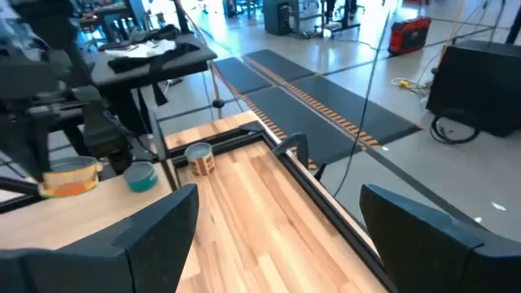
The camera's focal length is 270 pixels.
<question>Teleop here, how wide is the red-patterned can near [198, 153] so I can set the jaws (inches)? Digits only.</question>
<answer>2</answer>
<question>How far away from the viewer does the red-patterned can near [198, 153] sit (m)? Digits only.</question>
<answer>0.65</answer>
